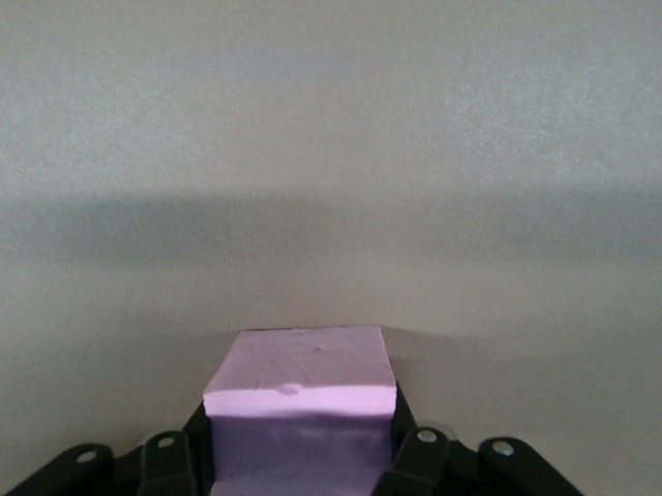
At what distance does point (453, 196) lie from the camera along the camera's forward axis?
16.4cm

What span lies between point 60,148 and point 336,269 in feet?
0.420

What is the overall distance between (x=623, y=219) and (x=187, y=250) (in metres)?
0.183

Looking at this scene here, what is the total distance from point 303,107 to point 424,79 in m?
0.049

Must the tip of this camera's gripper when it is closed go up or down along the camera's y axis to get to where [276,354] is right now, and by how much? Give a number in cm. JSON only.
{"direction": "up", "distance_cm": 2.2}

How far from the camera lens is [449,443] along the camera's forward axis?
11.1cm

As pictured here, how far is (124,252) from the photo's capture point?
0.176 m

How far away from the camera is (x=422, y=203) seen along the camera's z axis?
6.52 inches

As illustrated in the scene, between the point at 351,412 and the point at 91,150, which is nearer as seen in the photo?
the point at 351,412

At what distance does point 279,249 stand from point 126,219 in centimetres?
6.8

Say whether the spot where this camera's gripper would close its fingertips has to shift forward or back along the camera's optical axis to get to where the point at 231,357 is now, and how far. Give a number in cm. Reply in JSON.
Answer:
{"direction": "back", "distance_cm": 1.9}

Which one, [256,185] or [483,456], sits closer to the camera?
[483,456]

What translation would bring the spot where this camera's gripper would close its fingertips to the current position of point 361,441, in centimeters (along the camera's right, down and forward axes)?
(1.9, -0.3, -4.6)

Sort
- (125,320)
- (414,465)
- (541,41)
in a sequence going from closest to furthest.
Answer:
(414,465), (541,41), (125,320)

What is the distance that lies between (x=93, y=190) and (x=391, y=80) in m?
0.134

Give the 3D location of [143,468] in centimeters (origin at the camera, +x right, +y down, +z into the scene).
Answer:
(-4.8, 5.5, 9.9)

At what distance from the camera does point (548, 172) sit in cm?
16.1

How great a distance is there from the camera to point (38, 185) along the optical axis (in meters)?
0.172

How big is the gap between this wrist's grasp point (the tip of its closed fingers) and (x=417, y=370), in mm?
51

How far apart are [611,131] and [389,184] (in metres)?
0.090

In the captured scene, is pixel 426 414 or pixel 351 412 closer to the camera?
pixel 351 412

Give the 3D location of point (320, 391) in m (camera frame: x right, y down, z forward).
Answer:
(-0.004, 0.041, 0.115)

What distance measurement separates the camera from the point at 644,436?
0.593ft

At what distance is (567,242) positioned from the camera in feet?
0.543

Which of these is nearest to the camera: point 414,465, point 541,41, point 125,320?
point 414,465

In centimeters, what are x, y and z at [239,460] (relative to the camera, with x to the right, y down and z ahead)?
(-2.8, 6.3, 11.9)

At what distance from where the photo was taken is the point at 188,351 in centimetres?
18.3
